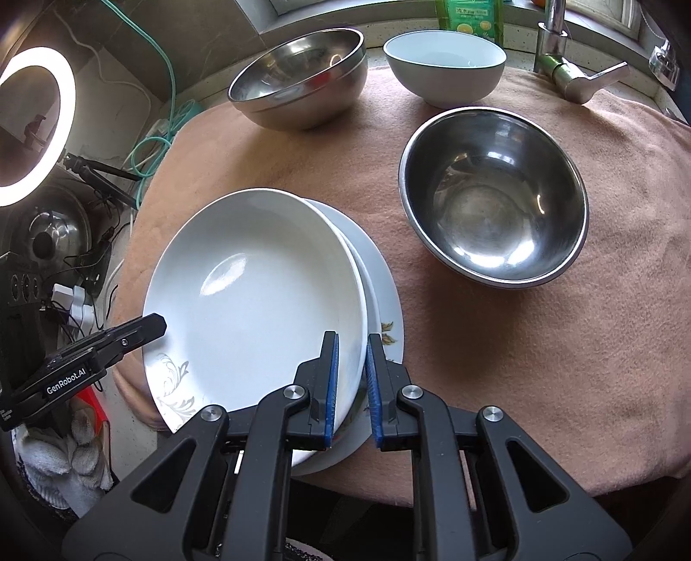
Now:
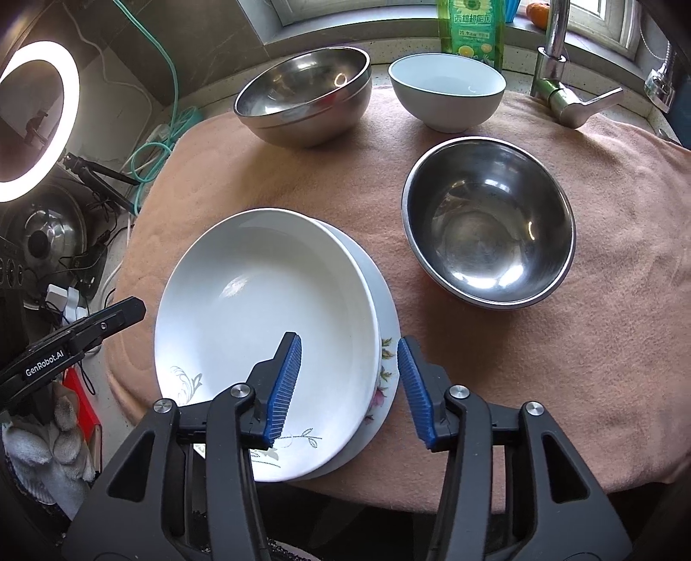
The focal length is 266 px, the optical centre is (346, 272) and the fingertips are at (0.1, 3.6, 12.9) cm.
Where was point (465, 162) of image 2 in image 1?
[466, 134]
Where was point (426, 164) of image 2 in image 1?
[424, 135]
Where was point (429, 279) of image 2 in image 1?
[432, 258]
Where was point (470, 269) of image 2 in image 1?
[476, 247]
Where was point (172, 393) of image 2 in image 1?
[159, 382]
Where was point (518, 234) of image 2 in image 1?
[526, 208]
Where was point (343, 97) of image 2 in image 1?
[337, 75]
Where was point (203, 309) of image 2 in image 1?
[194, 295]
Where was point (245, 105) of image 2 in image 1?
[239, 91]
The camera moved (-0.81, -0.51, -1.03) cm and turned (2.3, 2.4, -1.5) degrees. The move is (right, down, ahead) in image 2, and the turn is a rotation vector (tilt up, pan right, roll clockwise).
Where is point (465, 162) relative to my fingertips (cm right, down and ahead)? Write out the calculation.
Match in image 1: (466, 134)
Lens distortion: too large to triangulate
Estimated depth ≈ 15.1 cm
Right of the camera ≈ 7.8 cm
Down from the camera ≈ -7.2 cm
Offset = (right, down, depth) - fingertips = (7.8, -7.2, 15.1) - (0.1, 3.6, 12.9) = (7.7, -10.8, 2.2) cm
If I closed now, would that point be between the fingertips? no
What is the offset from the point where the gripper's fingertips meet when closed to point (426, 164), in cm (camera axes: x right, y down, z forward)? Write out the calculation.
Match in image 1: (424, 135)
Lens distortion: too large to triangulate
Estimated depth ≈ 14.7 cm
Right of the camera ≈ 4.9 cm
Down from the camera ≈ -6.6 cm
Offset = (right, down, depth) - fingertips = (4.9, -6.6, 14.7) - (0.1, 3.6, 12.9) = (4.8, -10.2, 1.8) cm
If I closed now, would that point be between the fingertips? no
